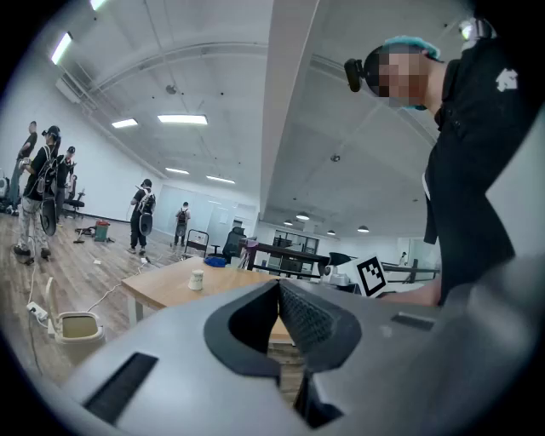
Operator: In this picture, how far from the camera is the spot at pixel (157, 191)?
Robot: around 5.091 meters
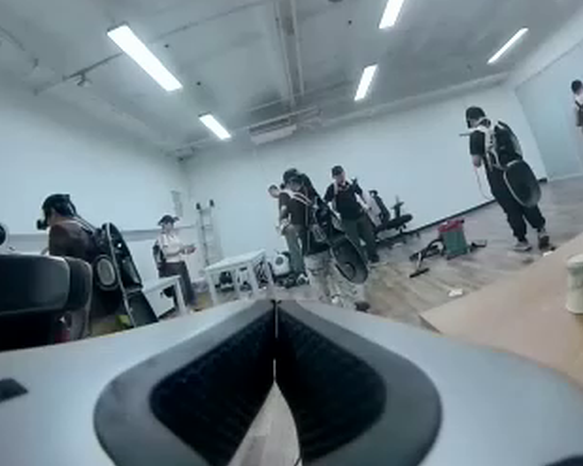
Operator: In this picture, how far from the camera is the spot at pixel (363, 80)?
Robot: around 4.006 meters
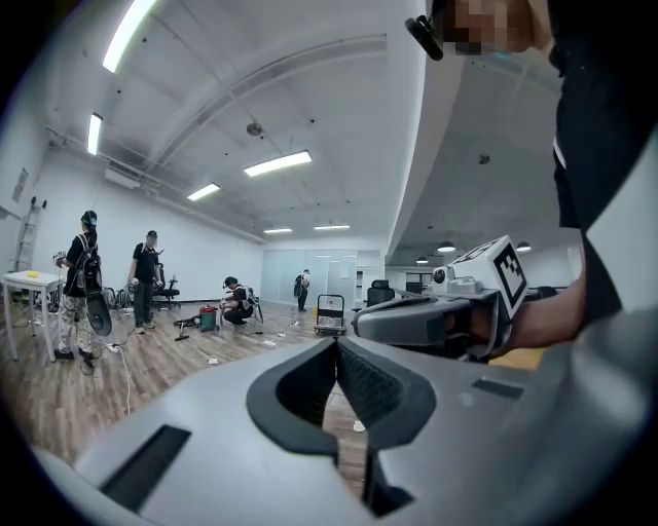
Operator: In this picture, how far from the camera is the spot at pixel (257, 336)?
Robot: around 2.509 meters
